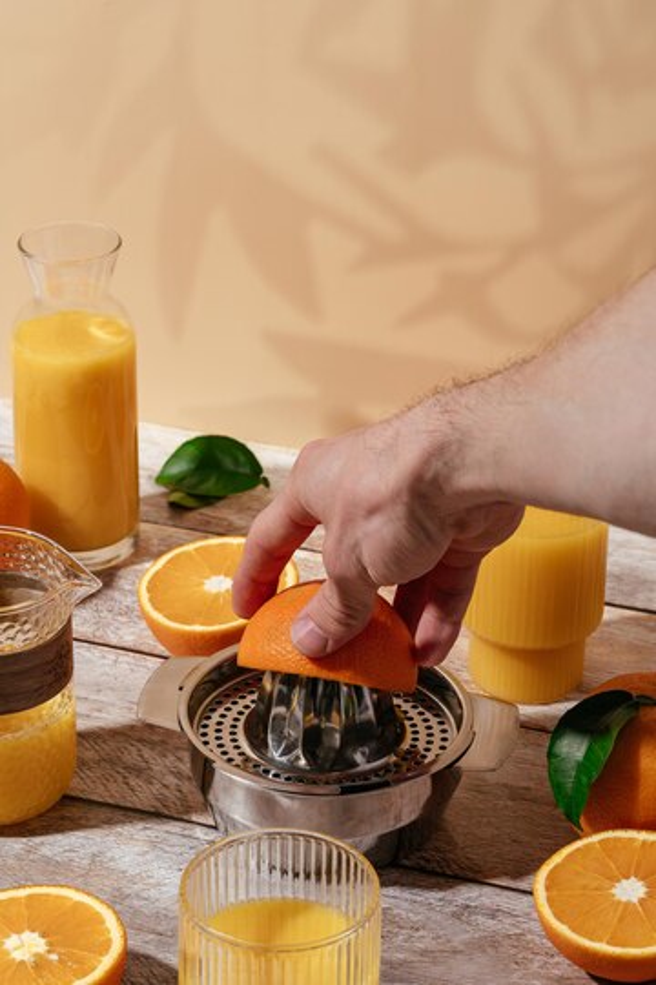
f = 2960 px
Operator: How much jaw opening does the ribbed glass tumbler near (x=279, y=913) require? Tell me briefly.
Robot: Edge to edge, the ribbed glass tumbler near (x=279, y=913) spans 0.08 metres.
Operator: Tell me the distance from the viewpoint to the orange slice near (x=341, y=665). Tell me briefly.
Robot: The z-distance from the camera to the orange slice near (x=341, y=665) is 1.25 metres.
Operator: What's the camera's distance to the juicer strainer near (x=332, y=792)? Tell me briefly.
Robot: Relative to the camera, the juicer strainer near (x=332, y=792) sits at a depth of 1.23 metres.
Operator: Sanity check: how long is the orange slice near (x=341, y=665) really? Tell me briefly.
Robot: Along its longest axis, the orange slice near (x=341, y=665) measures 0.07 metres.
Operator: What's the biggest dimension of the juicer strainer near (x=332, y=792)? Tell me briefly.
Robot: The span of the juicer strainer near (x=332, y=792) along its longest direction is 0.16 metres.
Operator: Work out how far the ribbed glass tumbler near (x=279, y=913) is from the camera's viewpoint. Tell me briefly.
Robot: In camera coordinates, the ribbed glass tumbler near (x=279, y=913) has a depth of 1.18 metres.
